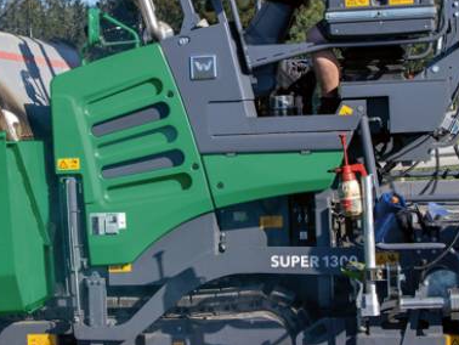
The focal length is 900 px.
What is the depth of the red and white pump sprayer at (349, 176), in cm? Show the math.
Opposite edges: (347, 135), (340, 213)
Real span: about 37.1 cm
Span in pixels = sqrt((347 - 340)^2 + (213 - 135)^2) = 78 px
Depth = focal length * real span / span in pixels = 900 * 37.1 / 78 = 428.1 cm
